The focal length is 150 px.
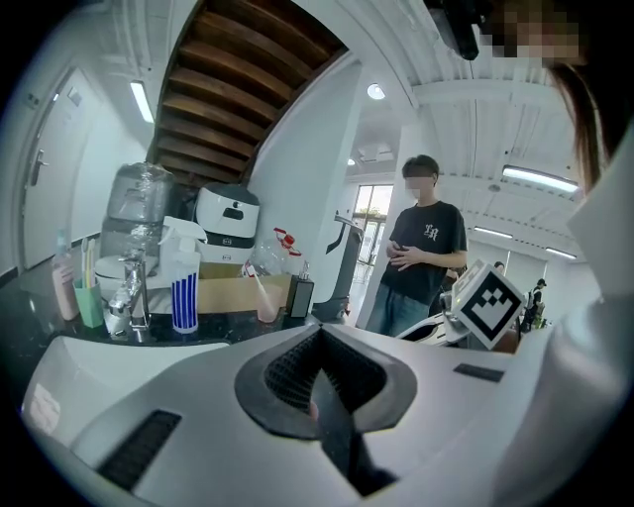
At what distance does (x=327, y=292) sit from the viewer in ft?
4.544

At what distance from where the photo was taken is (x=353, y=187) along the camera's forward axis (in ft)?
23.211

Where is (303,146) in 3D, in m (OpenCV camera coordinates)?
(-0.131, -0.896, 1.124)

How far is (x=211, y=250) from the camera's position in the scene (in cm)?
103.7

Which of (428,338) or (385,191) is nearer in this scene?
(428,338)

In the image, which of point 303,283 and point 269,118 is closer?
point 303,283

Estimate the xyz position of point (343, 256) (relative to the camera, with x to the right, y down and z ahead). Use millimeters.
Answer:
(240, 64, 1453)

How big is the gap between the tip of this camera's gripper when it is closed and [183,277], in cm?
30.9

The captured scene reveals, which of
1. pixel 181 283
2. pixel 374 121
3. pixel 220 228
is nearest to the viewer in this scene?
pixel 181 283

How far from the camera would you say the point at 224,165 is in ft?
5.436

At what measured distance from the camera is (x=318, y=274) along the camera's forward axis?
3.109ft

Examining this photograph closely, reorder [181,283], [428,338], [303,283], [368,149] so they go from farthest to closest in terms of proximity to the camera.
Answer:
[368,149]
[303,283]
[181,283]
[428,338]

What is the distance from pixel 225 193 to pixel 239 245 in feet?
1.461

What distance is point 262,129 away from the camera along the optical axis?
1.409 metres

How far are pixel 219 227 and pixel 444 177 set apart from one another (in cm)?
367.7

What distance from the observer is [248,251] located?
50.65 inches

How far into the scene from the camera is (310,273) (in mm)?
898

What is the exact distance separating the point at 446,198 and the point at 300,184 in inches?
152.02

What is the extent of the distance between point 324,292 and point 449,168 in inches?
120.01

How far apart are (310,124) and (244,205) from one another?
0.939 m

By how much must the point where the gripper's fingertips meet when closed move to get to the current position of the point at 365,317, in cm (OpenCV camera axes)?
(49.0, 67.1, 138.6)

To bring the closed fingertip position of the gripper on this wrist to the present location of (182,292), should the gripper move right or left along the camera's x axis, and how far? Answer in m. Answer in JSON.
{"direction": "left", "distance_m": 0.289}

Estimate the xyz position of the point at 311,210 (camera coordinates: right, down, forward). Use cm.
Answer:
(-4.7, -25.8, 93.8)

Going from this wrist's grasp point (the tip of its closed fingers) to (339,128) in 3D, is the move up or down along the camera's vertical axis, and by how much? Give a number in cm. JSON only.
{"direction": "up", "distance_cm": 88.7}

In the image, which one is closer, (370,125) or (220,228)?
(220,228)

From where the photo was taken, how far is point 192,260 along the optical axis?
25.6 cm

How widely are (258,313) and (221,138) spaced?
2.026m
